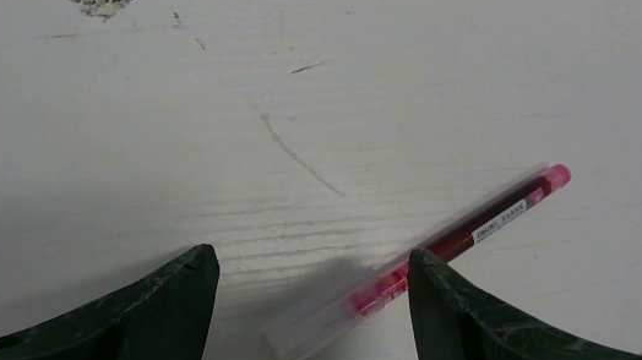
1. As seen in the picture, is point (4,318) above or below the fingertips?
In the picture, point (4,318) is below the fingertips.
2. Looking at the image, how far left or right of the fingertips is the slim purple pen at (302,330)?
I'd say 3 mm left.
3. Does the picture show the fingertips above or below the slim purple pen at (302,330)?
In the picture, the fingertips are above the slim purple pen at (302,330).
